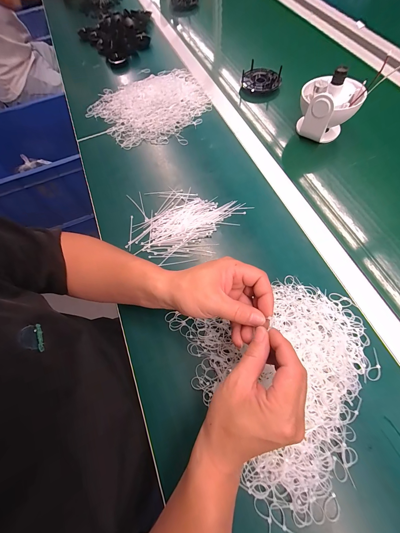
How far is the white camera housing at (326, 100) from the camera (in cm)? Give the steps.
Edges: (347, 69), (297, 133)
Real size ≈ 16.9 cm
Size in the image = √((347 - 297)² + (133 - 69)²) = 81 px
Focal length ≈ 230 px
Depth = focal length · real size / size in the image = 230 · 16.9 / 81 = 48.0 cm
